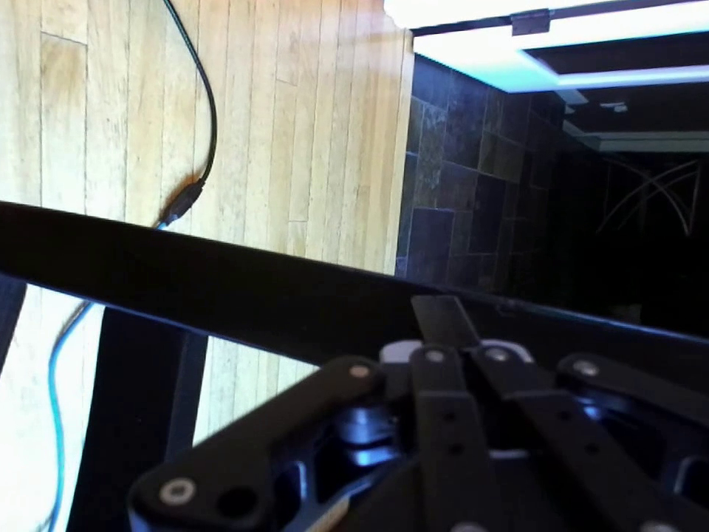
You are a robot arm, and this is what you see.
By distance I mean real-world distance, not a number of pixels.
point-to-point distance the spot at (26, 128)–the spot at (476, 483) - 79.3cm
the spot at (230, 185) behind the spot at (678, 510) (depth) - 92.6cm
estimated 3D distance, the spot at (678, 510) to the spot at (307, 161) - 113.1cm
